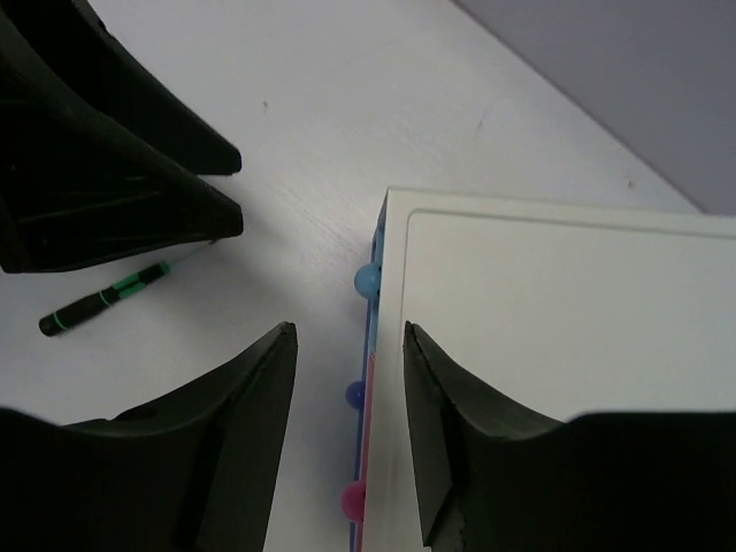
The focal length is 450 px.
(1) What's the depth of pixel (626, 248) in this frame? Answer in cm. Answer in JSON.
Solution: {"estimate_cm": 20.4}
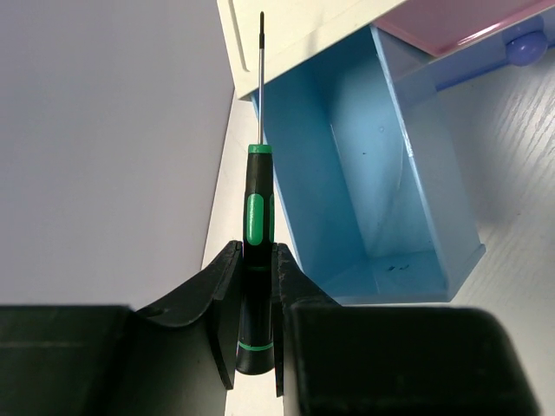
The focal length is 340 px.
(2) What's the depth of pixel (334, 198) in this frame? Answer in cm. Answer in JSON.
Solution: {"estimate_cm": 22.0}
